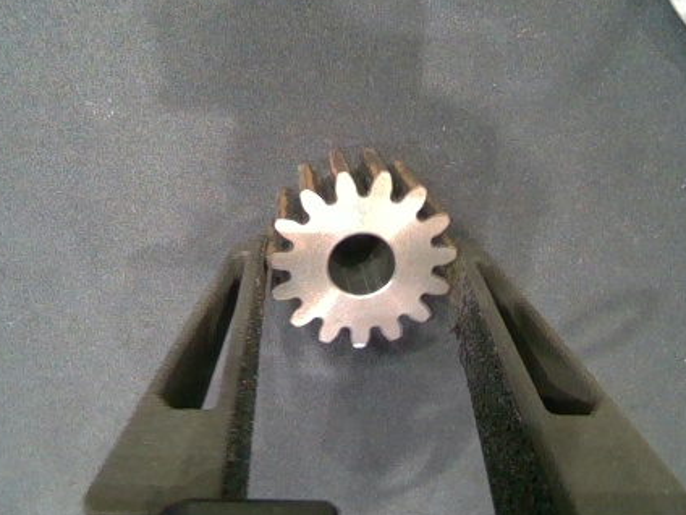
Quick one: point x=258, y=10 or point x=562, y=417, which is farther out from the camera?
point x=258, y=10
Let me know the depth of point x=80, y=2. In centimetres, please. Just the number.
11.1
Depth to point x=256, y=86, please. In centimetres, please. Just the number.
12.1
If I'm looking through this camera, how far away is point x=70, y=88? In centimetres, please. Just the number.
11.7
In this photo, does point x=610, y=7 lie less than 20 centimeters from the point the shot was taken from? Answer yes or no.
yes
Depth reading at point x=253, y=42? In centimetres, please. Just the number.
11.8
